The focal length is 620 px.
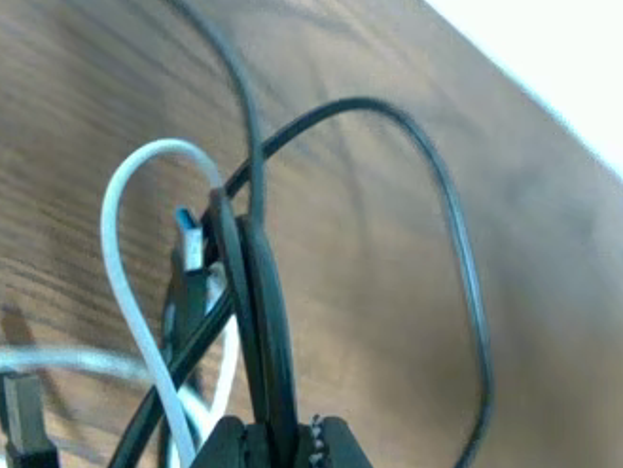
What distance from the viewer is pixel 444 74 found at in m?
0.41

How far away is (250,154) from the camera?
1.005 ft

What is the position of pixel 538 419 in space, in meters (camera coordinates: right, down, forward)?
(0.154, 0.126, 0.423)

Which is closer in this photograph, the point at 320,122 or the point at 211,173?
the point at 211,173

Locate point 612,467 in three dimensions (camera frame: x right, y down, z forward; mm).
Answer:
(228, 177, 473)

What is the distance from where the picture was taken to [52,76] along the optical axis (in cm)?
25.0

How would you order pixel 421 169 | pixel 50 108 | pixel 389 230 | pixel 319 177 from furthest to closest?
pixel 421 169 > pixel 389 230 > pixel 319 177 > pixel 50 108

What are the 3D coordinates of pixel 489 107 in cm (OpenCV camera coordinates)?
(12.4, -8.9, 43.8)

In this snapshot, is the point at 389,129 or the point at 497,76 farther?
the point at 497,76

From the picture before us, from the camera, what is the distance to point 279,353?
9.6 centimetres

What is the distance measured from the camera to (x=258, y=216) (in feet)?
0.99

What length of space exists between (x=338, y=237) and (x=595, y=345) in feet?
0.87

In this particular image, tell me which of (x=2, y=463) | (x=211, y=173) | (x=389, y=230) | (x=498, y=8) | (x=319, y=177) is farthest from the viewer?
(x=498, y=8)

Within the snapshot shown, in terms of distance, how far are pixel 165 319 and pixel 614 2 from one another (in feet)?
1.08

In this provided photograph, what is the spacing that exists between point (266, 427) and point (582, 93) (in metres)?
0.46

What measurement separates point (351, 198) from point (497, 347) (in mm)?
150

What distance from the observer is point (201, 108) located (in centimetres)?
29.2

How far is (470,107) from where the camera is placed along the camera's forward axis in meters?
0.42

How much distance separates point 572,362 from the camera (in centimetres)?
45.8

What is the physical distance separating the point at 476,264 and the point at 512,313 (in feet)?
0.16

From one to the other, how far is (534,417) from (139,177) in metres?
0.31

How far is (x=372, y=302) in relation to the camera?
34.4 centimetres
